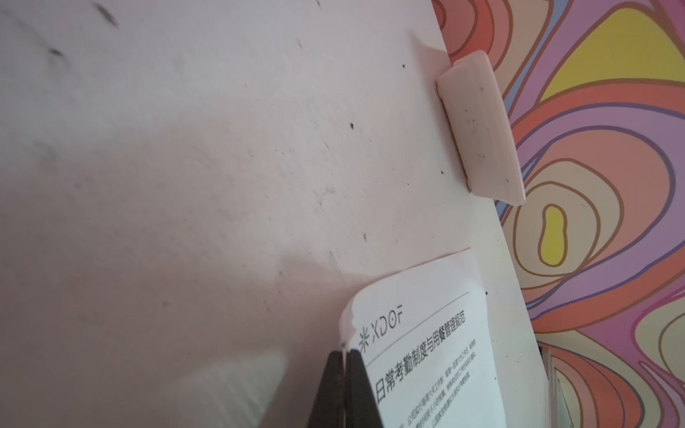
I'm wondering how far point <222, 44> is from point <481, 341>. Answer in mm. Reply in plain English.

Looks like 254 mm.

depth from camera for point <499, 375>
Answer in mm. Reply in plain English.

Estimated at 252 mm.

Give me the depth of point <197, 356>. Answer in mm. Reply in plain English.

73 mm.

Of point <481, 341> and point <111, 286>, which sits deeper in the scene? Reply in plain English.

Point <481, 341>, I'd say.

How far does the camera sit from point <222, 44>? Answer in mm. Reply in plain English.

About 92 mm.

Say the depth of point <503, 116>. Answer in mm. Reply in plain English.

Close to 202 mm.

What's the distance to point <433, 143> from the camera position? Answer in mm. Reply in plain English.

Roughly 221 mm from the viewpoint.

